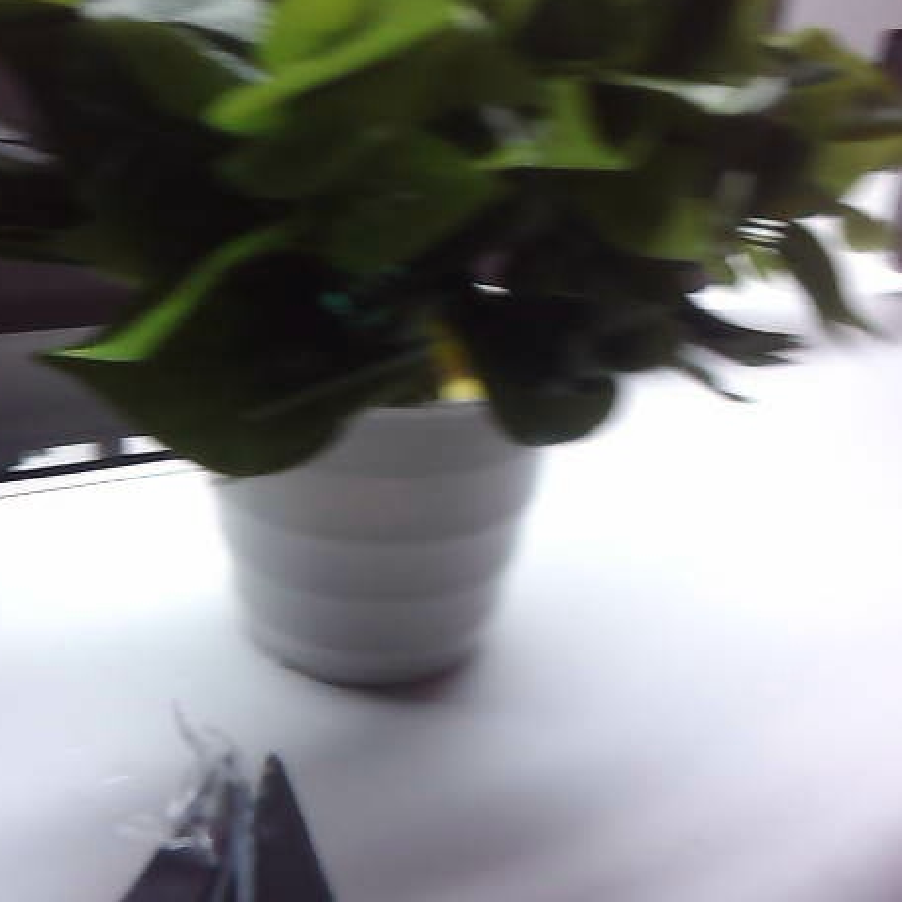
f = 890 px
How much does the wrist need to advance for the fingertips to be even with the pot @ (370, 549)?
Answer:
19.1 centimeters
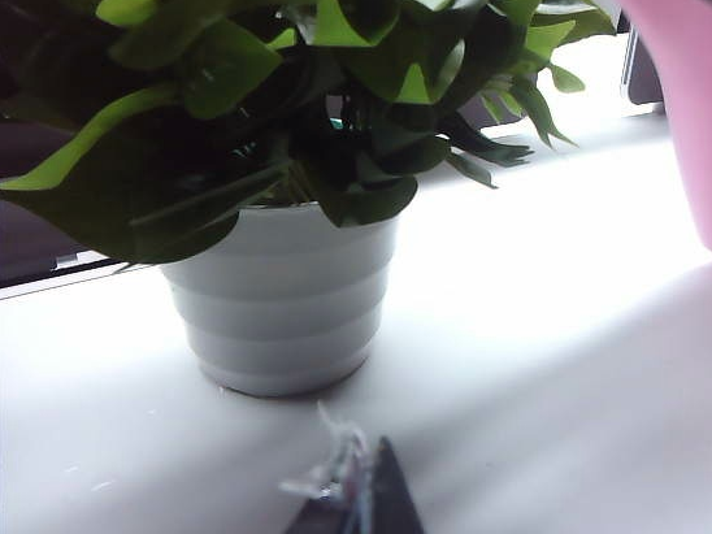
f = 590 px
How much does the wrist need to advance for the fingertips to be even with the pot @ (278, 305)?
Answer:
18.6 centimeters
